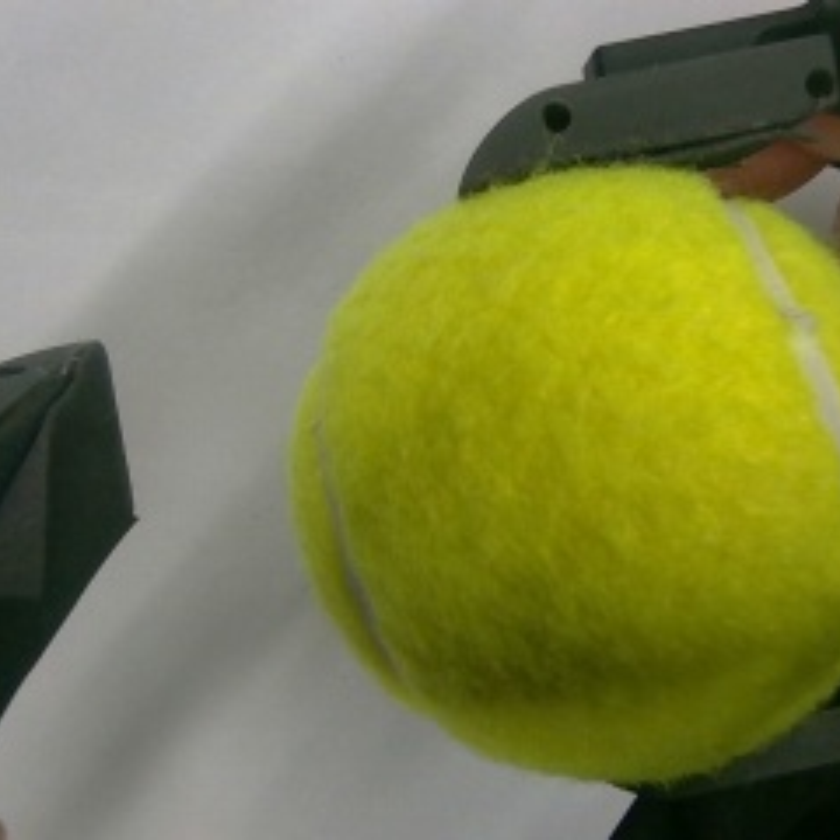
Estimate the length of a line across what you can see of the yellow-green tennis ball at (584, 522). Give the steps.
Real span ≈ 5.7 cm
Opposite edges: (483, 752), (727, 201)
Span in pixels = √((727 − 483)² + (752 − 201)²) = 603 px
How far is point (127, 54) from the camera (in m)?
0.149
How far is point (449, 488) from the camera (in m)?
0.065
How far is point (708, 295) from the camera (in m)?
0.063
